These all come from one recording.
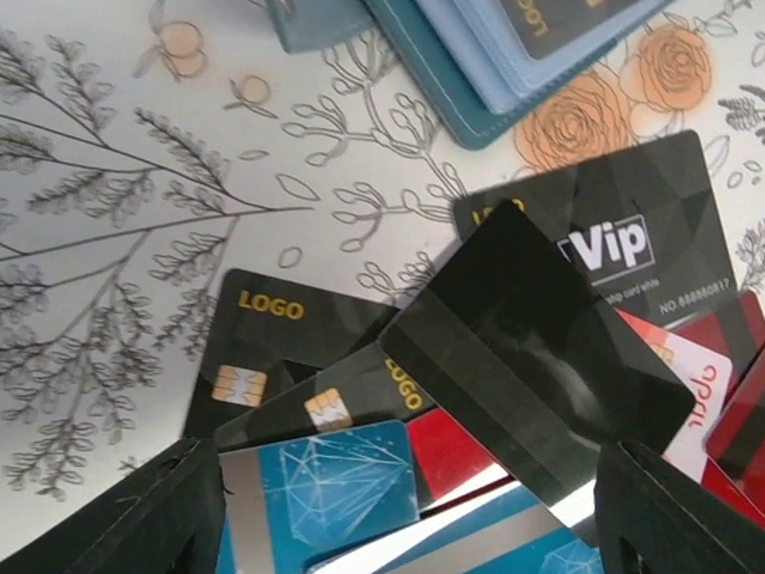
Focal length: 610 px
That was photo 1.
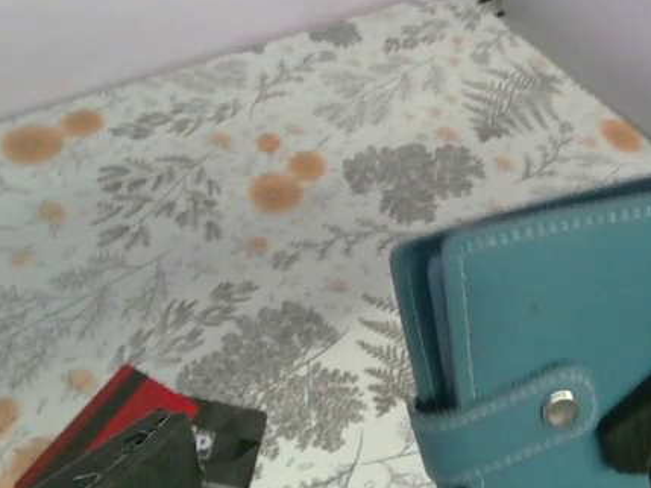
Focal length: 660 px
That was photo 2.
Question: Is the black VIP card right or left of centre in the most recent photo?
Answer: Left.

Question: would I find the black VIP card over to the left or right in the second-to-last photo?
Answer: Right.

